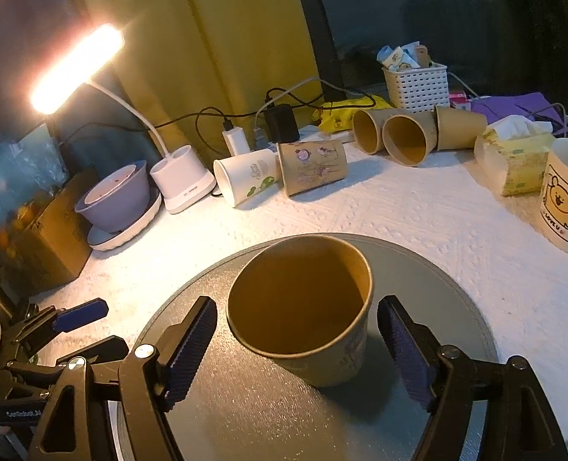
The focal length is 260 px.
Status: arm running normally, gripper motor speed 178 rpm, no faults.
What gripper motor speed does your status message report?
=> My status message reports a gripper motor speed of 178 rpm.
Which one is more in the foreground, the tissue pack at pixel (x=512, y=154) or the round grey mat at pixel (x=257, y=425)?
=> The round grey mat.
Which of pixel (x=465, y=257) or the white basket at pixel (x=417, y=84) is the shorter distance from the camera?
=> Pixel (x=465, y=257).
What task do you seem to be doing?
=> Picking up a paper cup
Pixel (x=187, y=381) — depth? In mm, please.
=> About 79 mm.
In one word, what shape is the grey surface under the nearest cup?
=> Round
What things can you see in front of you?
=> I can see paper cups, a lit desk lamp, a white basket, tissues, a purple pot, cables and a yellow curtain.
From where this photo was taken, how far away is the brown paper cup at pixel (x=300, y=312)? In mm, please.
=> About 162 mm.
